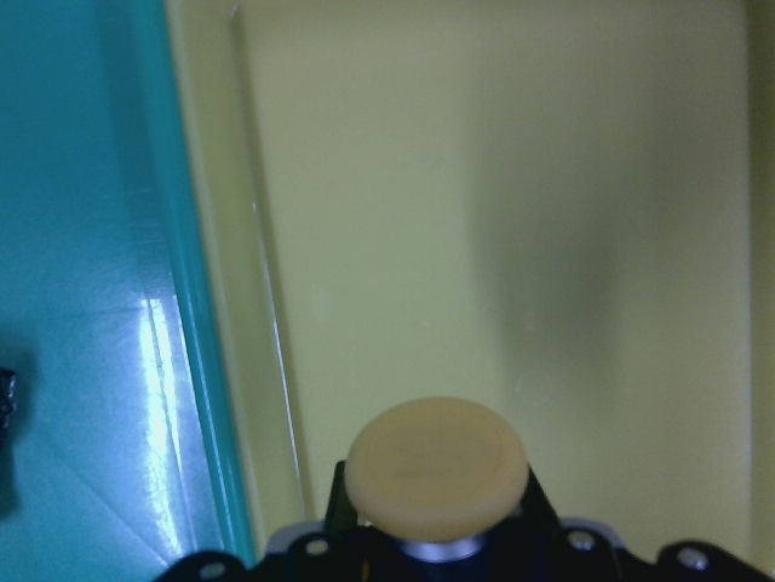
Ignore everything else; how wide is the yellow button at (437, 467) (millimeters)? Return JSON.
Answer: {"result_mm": 40}
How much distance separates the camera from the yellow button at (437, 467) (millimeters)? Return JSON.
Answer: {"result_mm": 121}
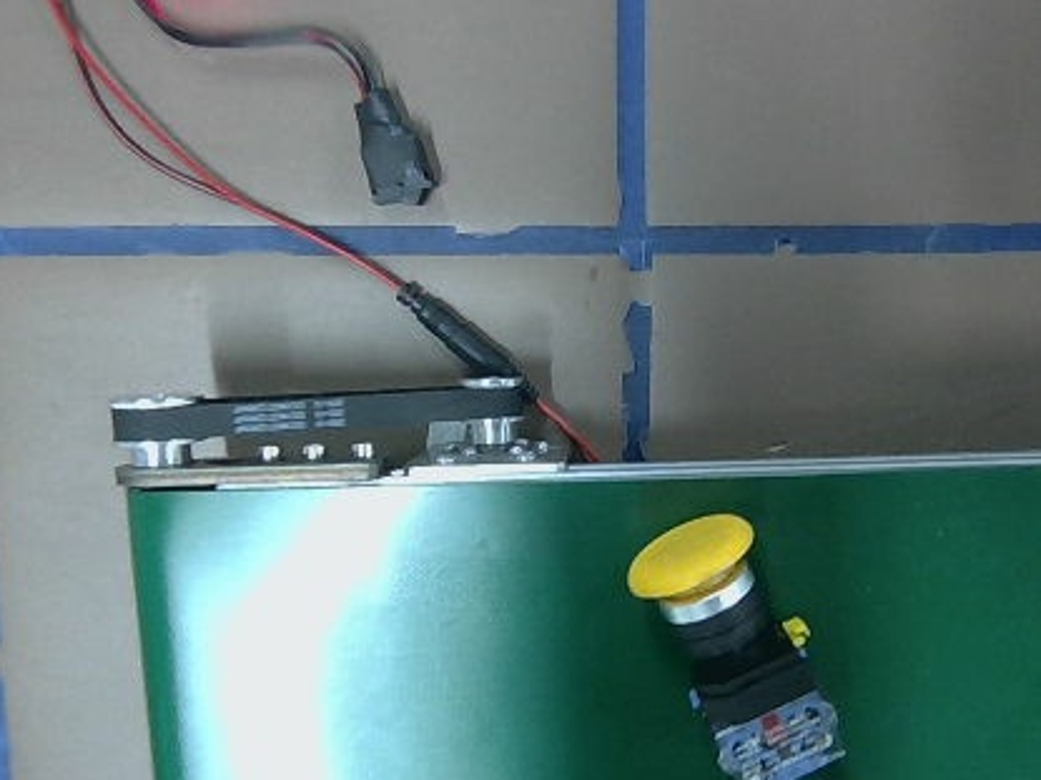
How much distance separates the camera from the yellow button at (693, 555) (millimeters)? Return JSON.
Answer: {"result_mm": 349}
